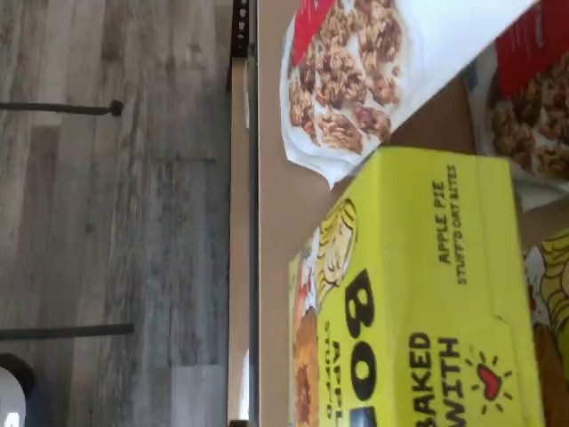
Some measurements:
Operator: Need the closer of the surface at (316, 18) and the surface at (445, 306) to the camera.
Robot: The surface at (445, 306)
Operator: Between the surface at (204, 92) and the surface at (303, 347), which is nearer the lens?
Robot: The surface at (303, 347)
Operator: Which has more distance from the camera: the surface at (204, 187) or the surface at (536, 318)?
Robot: The surface at (204, 187)
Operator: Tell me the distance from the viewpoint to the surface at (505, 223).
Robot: 18.0 centimetres
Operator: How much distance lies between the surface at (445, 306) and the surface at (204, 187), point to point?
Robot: 96.4 centimetres
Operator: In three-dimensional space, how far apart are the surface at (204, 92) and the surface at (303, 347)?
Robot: 100.5 centimetres
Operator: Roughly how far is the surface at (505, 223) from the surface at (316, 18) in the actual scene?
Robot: 16.6 centimetres
